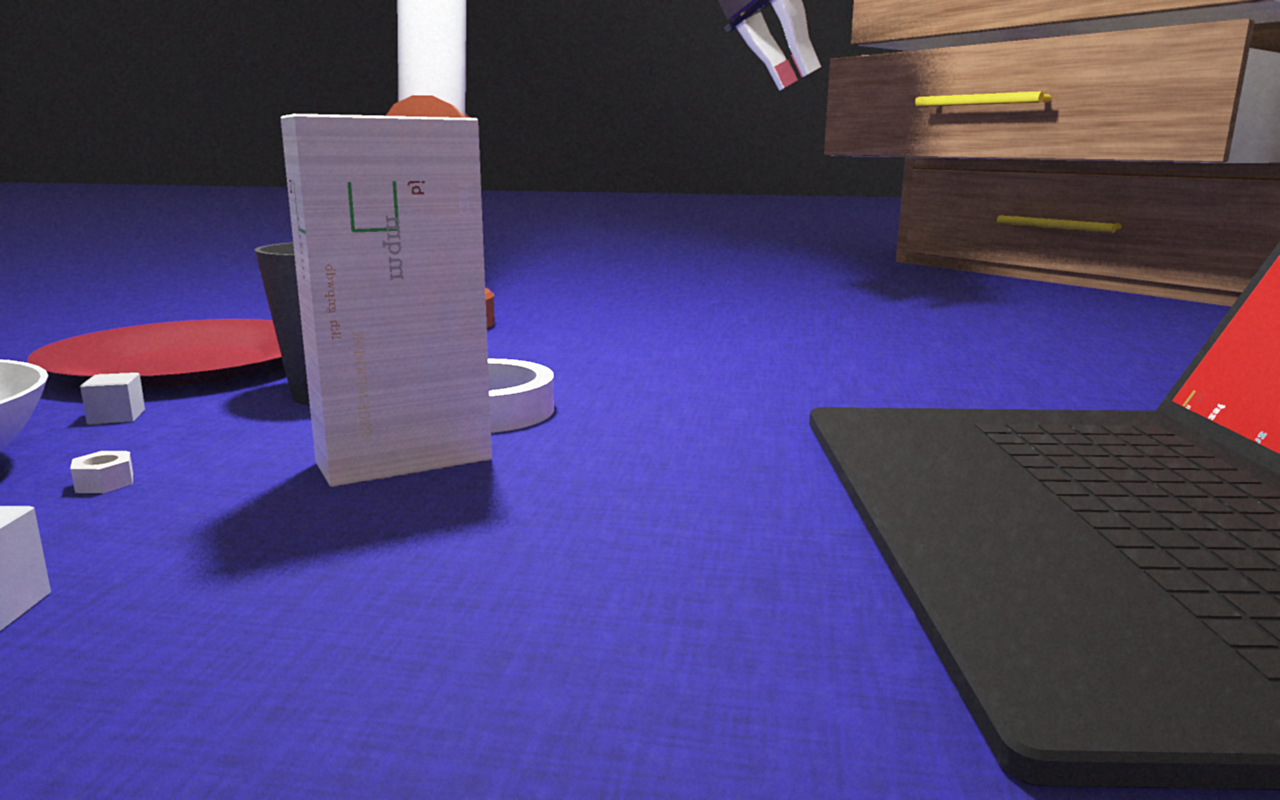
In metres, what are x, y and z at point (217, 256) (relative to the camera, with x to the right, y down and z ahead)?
(-0.664, -0.226, 1.376)

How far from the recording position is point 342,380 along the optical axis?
17.55 inches

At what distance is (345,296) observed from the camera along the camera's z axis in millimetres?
436

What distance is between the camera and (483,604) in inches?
13.48

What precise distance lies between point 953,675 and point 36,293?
1.120 meters

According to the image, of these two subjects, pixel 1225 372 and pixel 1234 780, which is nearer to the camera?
pixel 1234 780

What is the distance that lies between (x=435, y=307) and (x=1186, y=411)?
1.487 ft

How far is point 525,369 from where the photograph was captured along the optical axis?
61.1 cm

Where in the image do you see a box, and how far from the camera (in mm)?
(390, 291), 447 mm

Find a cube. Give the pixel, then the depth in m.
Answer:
(112, 398), 0.553 m

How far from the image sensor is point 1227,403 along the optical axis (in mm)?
509

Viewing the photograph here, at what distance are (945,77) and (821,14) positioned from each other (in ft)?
7.382

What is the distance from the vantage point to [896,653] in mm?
312

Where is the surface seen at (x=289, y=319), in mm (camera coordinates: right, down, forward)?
(-231, -53, 576)

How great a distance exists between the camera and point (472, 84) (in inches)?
130.09

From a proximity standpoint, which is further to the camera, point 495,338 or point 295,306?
point 495,338

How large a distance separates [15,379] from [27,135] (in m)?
3.988

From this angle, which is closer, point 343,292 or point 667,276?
point 343,292

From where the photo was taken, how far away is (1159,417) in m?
0.548
